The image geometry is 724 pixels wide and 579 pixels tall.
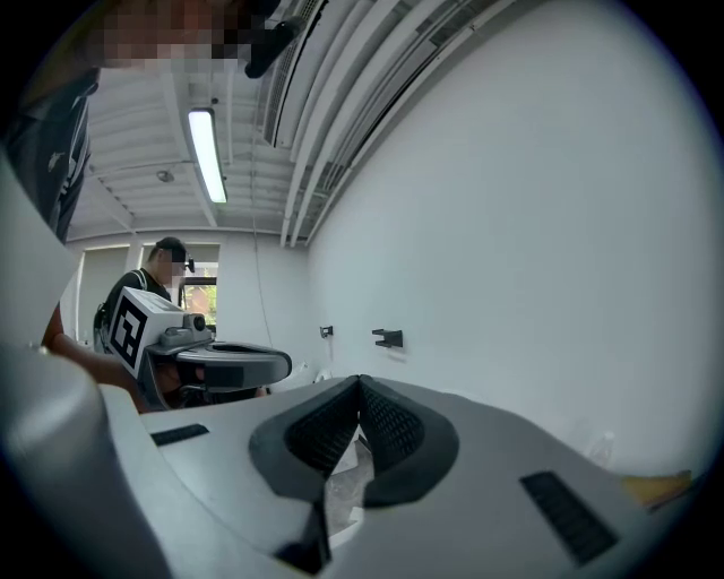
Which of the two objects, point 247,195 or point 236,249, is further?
point 236,249

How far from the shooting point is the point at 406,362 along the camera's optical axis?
0.864 m

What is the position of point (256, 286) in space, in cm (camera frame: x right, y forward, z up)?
(-165.2, 241.0, 8.2)

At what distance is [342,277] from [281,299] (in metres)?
1.479

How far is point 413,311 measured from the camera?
0.830 meters

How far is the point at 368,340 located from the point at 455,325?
69.2cm

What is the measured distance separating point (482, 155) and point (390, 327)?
0.942 metres

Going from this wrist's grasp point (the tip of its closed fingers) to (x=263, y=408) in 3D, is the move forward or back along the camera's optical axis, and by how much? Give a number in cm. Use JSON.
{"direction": "back", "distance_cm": 5.0}

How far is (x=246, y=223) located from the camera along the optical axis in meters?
2.280

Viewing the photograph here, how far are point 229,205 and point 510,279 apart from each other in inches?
117.78

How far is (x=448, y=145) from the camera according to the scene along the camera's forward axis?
0.599 metres

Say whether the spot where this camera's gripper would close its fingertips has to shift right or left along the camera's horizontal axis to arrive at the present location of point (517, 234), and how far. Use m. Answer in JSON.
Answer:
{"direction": "right", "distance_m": 0.496}

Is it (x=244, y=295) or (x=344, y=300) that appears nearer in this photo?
(x=344, y=300)

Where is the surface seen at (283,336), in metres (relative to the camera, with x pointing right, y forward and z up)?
(-1.224, 2.463, -0.688)

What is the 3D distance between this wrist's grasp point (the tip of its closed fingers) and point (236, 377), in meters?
0.107

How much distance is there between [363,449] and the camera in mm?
1159

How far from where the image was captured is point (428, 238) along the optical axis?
747mm

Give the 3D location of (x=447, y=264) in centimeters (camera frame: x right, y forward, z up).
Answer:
(35.0, 66.2, 11.6)

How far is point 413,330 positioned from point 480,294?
378 mm

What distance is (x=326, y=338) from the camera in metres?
1.994

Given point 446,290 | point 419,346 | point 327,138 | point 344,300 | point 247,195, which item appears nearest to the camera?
point 446,290

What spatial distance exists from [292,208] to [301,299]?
140.4cm

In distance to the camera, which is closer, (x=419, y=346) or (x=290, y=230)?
(x=419, y=346)

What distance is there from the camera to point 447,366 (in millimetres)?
647

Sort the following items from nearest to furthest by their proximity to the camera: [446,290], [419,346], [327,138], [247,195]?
[446,290] → [419,346] → [327,138] → [247,195]

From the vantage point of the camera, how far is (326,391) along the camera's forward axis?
0.084 meters

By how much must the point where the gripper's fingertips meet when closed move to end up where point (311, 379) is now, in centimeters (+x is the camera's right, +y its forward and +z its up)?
(-64.9, 191.1, -107.4)
